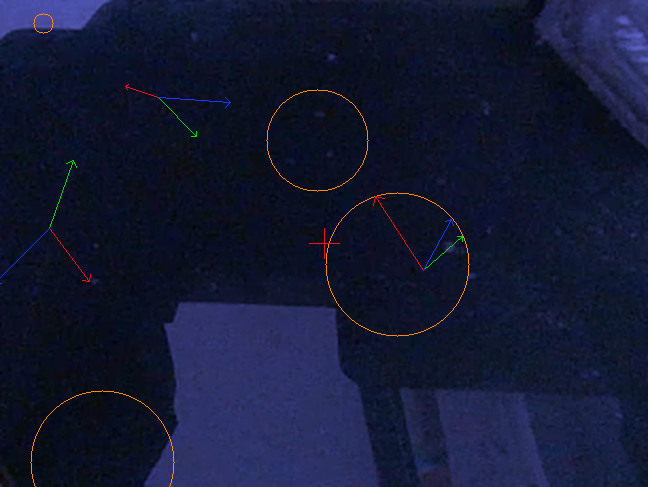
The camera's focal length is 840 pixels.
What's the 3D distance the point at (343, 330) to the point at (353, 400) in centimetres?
0.7 cm
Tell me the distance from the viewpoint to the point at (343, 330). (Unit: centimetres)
7.0 cm
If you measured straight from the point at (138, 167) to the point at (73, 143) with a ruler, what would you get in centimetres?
0.5 cm
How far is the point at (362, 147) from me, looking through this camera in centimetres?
6.1 cm
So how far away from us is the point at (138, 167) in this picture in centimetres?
6.4 cm
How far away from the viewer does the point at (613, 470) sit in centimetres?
7.4 cm
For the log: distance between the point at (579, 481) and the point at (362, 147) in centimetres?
3.8 cm
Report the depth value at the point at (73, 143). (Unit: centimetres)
6.3 cm
